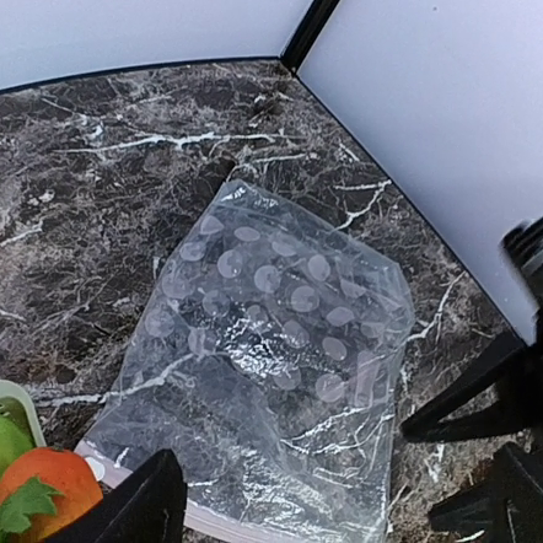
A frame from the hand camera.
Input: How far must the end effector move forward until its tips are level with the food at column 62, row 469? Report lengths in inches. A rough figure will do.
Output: 1 inch
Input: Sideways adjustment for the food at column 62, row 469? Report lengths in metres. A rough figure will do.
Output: 0.11 metres to the left
